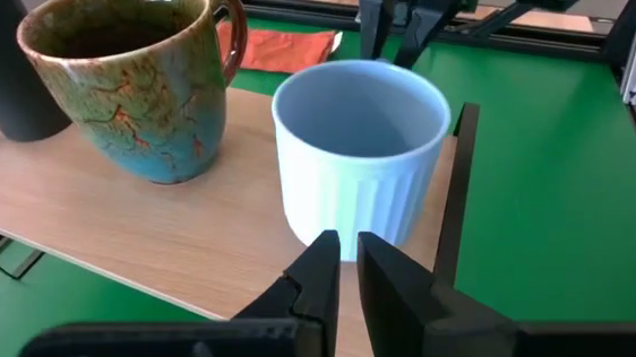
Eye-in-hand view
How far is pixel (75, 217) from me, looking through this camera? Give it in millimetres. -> 247 mm
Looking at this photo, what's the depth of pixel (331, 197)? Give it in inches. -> 7.5 in
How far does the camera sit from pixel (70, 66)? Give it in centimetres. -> 18.1 cm
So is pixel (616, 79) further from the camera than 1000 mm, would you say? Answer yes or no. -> no
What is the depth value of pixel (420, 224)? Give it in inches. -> 9.6 in
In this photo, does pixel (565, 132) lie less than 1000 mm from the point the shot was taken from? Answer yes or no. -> yes
